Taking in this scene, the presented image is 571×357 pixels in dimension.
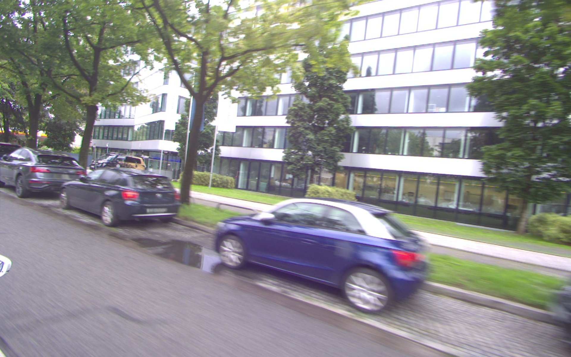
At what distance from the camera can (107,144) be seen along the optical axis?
136ft

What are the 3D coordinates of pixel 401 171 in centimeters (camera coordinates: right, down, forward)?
(913, -118, 2337)

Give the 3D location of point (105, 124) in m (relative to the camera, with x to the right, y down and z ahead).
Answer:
(-29.30, -9.65, 47.37)

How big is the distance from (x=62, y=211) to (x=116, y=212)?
2.80m

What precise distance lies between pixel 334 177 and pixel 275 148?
7.01m

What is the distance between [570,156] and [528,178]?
2.00m

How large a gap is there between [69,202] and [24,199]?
266 centimetres

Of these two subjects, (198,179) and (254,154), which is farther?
(254,154)

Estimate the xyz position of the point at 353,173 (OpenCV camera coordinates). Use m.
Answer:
(5.85, -1.07, 25.73)

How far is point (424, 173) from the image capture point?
22460 mm

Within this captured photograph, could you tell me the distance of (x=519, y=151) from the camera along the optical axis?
14803mm

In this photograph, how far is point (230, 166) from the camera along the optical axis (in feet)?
108

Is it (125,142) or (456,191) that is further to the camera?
(125,142)

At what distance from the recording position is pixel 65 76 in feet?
58.4

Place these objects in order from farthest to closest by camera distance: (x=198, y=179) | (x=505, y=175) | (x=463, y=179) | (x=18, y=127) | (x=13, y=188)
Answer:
(x=18, y=127) → (x=198, y=179) → (x=463, y=179) → (x=505, y=175) → (x=13, y=188)

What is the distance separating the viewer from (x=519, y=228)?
1625cm

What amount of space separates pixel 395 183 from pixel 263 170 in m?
15.6

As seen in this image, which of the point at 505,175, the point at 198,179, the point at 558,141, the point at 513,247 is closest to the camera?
the point at 513,247

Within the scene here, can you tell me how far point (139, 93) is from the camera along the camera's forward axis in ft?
48.0

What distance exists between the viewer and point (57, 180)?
33.2 feet

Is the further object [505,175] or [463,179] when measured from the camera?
[463,179]

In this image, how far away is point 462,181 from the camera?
69.9ft

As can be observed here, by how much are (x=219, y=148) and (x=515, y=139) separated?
24103 mm
